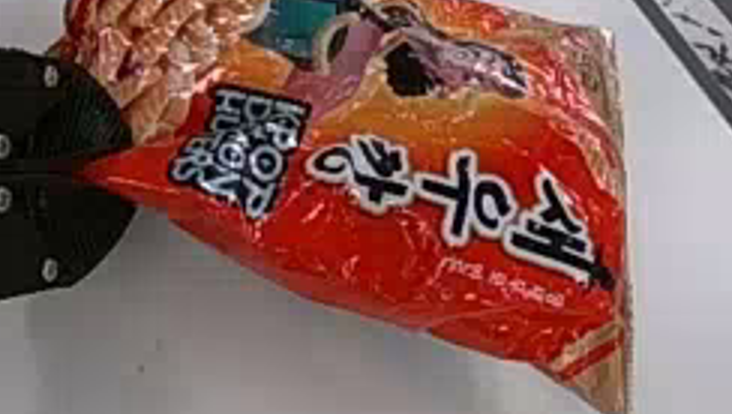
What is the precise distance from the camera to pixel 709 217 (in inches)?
14.22

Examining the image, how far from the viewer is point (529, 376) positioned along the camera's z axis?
252 millimetres

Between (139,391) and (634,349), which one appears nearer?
(139,391)

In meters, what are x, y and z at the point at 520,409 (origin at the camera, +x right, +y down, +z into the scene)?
(0.055, 0.073, 0.241)

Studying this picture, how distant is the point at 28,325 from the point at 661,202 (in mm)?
306

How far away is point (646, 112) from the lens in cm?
40.4

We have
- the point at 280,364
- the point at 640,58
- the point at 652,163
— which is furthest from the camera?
the point at 640,58

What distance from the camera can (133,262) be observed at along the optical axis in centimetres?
21.4

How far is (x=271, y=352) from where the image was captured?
21.5cm

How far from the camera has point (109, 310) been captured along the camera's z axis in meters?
0.20

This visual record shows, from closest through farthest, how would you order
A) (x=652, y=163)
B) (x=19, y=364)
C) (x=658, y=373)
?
(x=19, y=364)
(x=658, y=373)
(x=652, y=163)

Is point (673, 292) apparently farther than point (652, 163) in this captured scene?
No

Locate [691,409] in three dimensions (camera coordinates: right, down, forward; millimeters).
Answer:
(131, 82, 275)

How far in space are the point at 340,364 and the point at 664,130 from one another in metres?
0.28

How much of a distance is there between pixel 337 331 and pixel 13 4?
19.0 centimetres

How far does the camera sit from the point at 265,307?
0.22 m

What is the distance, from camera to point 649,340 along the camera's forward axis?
289 mm

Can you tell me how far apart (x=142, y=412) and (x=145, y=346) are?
0.066 ft

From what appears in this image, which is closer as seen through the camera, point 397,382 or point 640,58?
point 397,382

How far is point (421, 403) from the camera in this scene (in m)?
0.23

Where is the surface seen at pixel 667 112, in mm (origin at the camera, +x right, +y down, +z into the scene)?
(188, -60, 413)

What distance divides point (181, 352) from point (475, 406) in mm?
103

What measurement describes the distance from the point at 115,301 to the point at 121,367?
2.2 cm
